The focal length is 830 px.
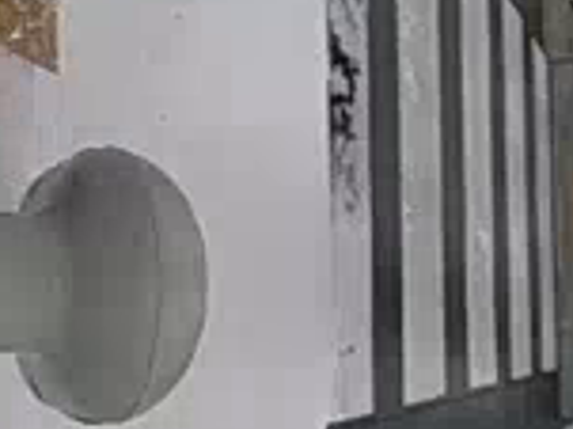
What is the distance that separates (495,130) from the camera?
4703mm

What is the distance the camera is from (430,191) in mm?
3565

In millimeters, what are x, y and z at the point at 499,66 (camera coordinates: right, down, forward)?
(1144, -808, 4847)

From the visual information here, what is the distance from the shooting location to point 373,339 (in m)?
2.858

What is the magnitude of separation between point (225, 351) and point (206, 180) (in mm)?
96

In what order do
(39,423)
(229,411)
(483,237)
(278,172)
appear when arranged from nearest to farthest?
(39,423), (229,411), (278,172), (483,237)

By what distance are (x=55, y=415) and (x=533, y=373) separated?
532.2 cm

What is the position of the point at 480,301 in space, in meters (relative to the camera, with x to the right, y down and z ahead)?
(0.919, 0.432, 4.172)

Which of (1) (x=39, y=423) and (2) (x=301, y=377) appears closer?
(1) (x=39, y=423)

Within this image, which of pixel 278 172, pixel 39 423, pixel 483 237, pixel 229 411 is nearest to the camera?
pixel 39 423

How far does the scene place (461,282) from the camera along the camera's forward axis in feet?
12.797

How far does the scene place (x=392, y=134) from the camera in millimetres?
3169

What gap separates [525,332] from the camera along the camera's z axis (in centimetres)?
514.6

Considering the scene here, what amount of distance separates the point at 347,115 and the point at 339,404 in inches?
36.43

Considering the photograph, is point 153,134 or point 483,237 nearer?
point 153,134

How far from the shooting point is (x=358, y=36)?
289.8 cm

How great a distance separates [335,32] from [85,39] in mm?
2411

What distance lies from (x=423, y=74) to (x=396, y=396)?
1.340 metres

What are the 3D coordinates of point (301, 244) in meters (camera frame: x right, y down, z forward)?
(0.008, 0.021, 0.552)

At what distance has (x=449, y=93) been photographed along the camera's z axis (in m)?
3.891

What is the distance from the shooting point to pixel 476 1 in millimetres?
4427

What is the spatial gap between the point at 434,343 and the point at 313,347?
3.014m

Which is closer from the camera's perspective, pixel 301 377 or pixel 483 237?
pixel 301 377
